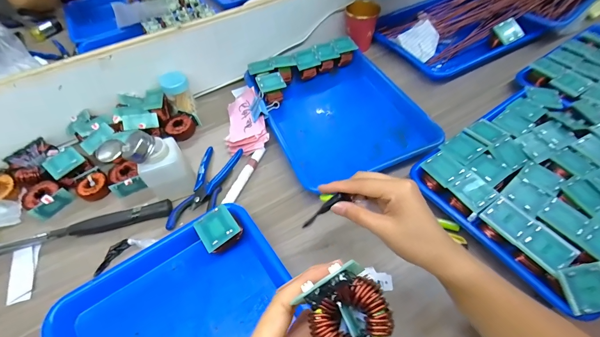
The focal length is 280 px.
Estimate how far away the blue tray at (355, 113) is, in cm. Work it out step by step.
Edges: (293, 172), (428, 115)
True size ~ 26.7 cm
Apparent size = sqrt((428 - 293)**2 + (172 - 115)**2) = 147 px
Distance = focal length * true size / apparent size = 280 * 26.7 / 147 = 50.9 cm
